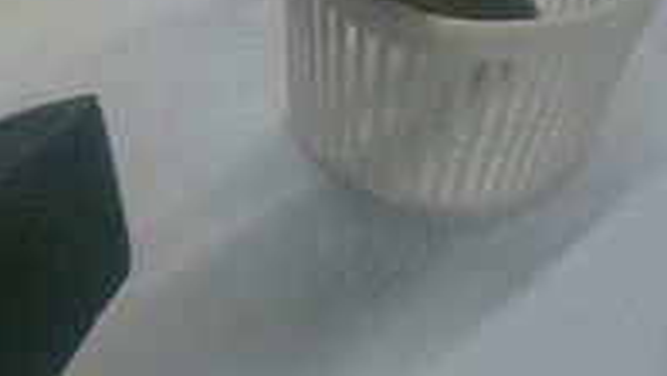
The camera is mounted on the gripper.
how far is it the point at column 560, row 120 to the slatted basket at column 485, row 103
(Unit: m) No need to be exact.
Approx. 0.03 m

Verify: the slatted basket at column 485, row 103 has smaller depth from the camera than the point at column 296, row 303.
Yes

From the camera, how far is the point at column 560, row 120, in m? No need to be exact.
Approx. 0.22 m

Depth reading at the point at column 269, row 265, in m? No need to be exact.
Approx. 0.24 m

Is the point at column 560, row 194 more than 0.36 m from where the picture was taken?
No

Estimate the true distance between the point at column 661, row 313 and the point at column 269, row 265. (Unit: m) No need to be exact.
Approx. 0.13 m

